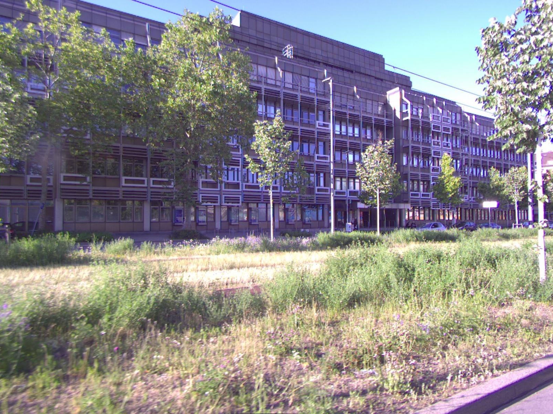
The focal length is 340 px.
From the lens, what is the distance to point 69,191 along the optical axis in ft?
98.1

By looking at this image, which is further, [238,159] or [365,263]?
[238,159]

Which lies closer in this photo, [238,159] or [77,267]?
[77,267]

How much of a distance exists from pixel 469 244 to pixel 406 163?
4697cm

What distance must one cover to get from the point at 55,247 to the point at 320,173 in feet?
126

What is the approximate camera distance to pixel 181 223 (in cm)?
3568

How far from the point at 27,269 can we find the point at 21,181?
2939 centimetres

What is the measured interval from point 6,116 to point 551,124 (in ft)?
46.8

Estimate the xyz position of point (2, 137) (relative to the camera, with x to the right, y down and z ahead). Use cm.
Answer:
(-847, -206, 1042)

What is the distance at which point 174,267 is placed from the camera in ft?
26.8

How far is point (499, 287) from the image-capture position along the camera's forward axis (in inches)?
234

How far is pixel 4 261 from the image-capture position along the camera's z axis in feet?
30.3

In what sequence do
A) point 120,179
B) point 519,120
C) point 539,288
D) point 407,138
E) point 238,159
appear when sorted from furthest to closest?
point 407,138 > point 238,159 > point 120,179 > point 519,120 > point 539,288

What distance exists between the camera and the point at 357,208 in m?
45.2

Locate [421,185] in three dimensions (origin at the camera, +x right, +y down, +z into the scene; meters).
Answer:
(23.36, -3.39, 55.41)

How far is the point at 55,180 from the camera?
2929 centimetres

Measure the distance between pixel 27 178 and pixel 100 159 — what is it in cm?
921

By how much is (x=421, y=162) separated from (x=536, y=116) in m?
50.9

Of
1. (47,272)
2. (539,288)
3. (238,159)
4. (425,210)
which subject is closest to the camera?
(539,288)

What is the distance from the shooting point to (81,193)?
3117cm

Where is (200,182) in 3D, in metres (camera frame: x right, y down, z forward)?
(-8.26, -2.52, 36.83)

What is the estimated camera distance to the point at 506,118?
666cm
